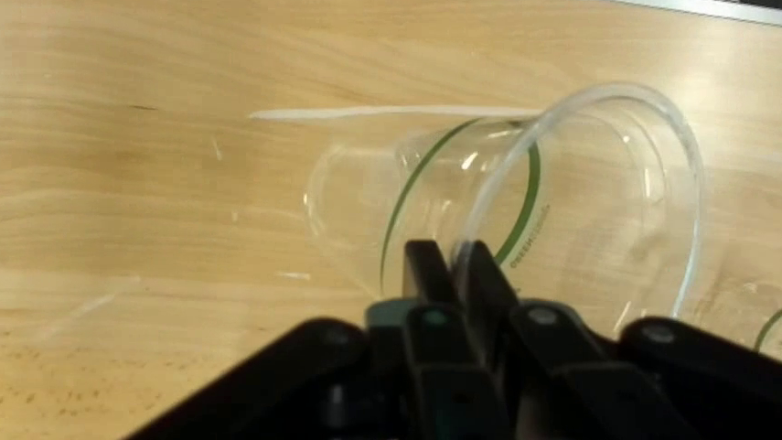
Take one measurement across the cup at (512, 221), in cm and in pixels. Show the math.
Real span ~ 21.0 cm
Opposite edges: (319, 245), (701, 198)
Span in pixels = sqrt((701 - 319)**2 + (245 - 198)**2) = 385 px
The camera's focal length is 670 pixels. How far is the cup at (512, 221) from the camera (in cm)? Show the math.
Depth = focal length * real span / span in pixels = 670 * 21.0 / 385 = 36.5 cm
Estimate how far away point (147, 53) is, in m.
0.308
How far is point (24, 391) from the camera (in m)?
0.357
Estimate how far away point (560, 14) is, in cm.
32.5
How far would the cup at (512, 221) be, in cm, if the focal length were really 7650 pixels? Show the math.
Depth = focal length * real span / span in pixels = 7650 * 21.0 / 385 = 417.3 cm
